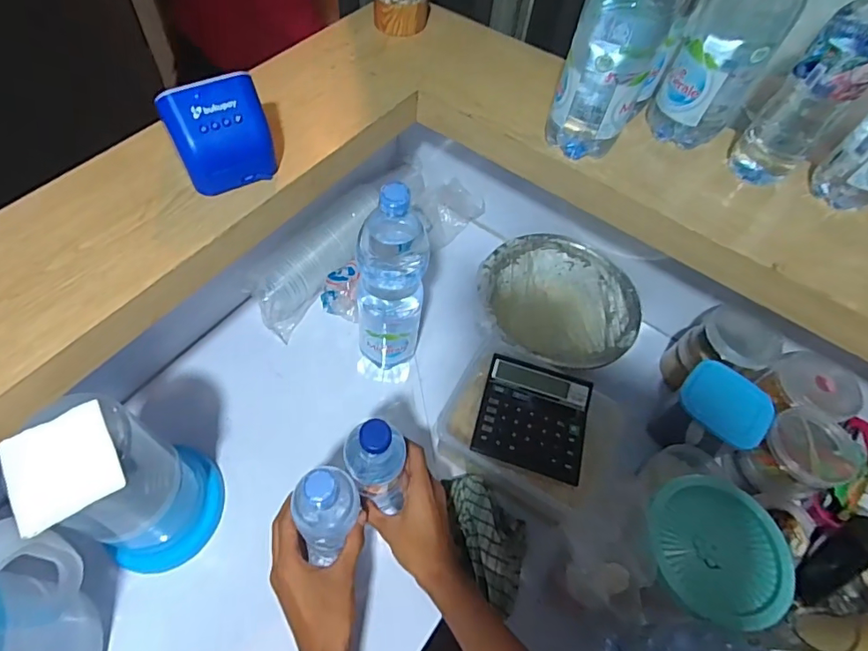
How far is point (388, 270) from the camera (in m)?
0.59
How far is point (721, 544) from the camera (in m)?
0.49
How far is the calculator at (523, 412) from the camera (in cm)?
61.3
